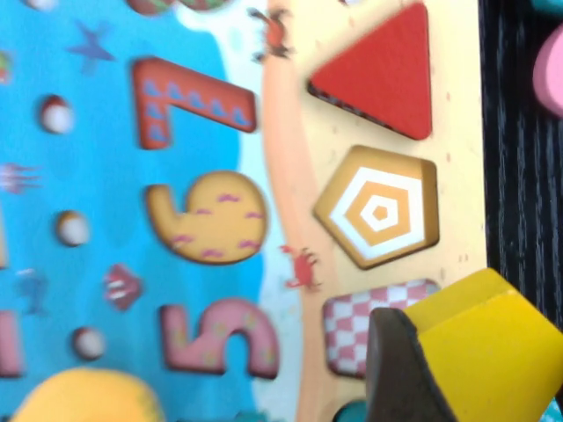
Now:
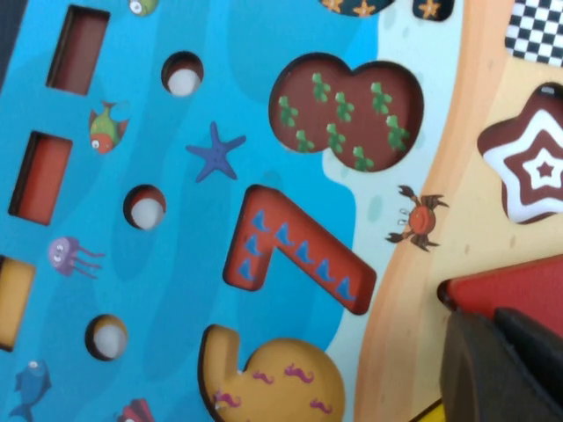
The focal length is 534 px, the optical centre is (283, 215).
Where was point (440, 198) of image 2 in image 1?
[282, 8]
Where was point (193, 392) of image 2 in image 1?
[153, 243]
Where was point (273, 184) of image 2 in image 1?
[146, 52]
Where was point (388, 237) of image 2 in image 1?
[254, 59]
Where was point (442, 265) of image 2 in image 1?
[303, 65]
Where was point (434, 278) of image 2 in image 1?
[300, 78]
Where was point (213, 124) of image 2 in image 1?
[77, 20]
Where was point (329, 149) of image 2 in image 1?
[177, 2]
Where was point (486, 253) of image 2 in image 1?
[333, 41]
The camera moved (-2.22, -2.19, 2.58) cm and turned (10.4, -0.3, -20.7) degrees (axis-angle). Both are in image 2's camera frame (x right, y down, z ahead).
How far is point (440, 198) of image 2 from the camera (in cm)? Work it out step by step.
In image 1: (282, 8)
Lens distortion: small
With the camera's turn undone = (282, 8) rotated by (-10.4, 0.3, 20.7) degrees = (338, 124)
Shift in x = 338 - 440 = -102 px
Pixels from centre = 338 - 283 = 55 px
Depth = (focal length * move right - pixels from centre * move ahead) / shift = (534 * (-2.22) - 55 * 2.58) / (-102) = (-1185.48 - 141.9) / (-102) = -1327.38 / (-102) = 13.0 cm
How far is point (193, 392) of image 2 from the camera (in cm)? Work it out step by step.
In image 1: (153, 243)
Lens distortion: small
With the camera's turn undone = (153, 243) rotated by (-10.4, 0.3, 20.7) degrees = (135, 291)
Shift in y = 291 - 392 = -101 px
Pixels from centre = 291 - 215 = 76 px
Depth = (focal length * move down - pixels from centre * move ahead) / shift = (534 * (-2.19) - 76 * 2.58) / (-101) = (-1169.46 - 196.08) / (-101) = -1365.54 / (-101) = 13.5 cm
